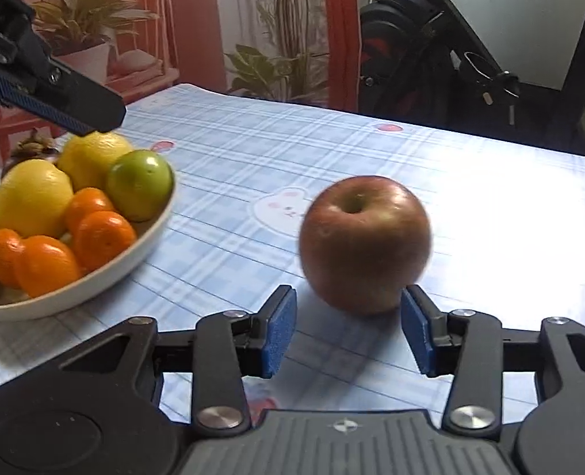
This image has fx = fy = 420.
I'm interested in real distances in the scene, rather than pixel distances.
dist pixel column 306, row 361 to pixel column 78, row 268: 136 millimetres
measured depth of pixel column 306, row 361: 192 millimetres
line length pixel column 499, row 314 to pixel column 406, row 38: 1018 millimetres
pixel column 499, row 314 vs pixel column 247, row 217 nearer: Pixel column 499, row 314
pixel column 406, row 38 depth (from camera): 1024 millimetres
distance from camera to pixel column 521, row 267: 222 millimetres
